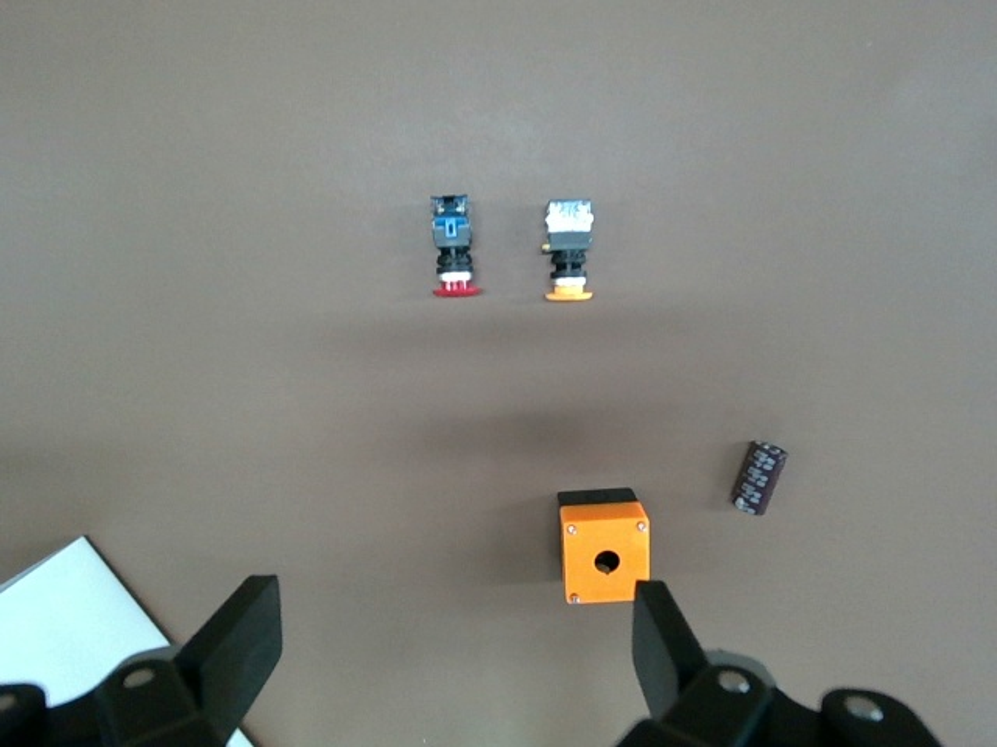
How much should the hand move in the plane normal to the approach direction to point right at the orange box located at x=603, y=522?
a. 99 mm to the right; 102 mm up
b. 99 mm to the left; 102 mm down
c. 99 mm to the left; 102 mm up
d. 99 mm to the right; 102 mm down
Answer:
d
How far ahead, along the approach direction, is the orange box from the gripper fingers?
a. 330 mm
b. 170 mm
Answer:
a
